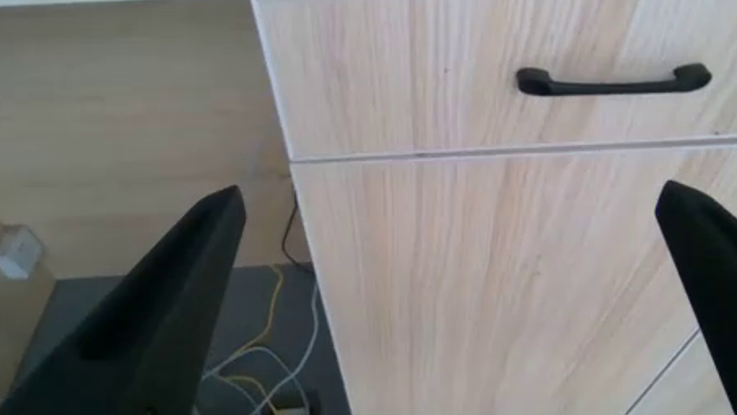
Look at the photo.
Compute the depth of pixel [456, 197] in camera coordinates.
around 448 mm

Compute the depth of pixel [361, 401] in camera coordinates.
around 782 mm

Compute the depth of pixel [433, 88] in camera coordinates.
around 364 mm

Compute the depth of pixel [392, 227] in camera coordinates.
around 475 mm

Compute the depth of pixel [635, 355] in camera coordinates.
around 696 mm

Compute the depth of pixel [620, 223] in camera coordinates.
around 482 mm

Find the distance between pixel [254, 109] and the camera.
around 1001 mm

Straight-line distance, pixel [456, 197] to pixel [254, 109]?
around 640 mm

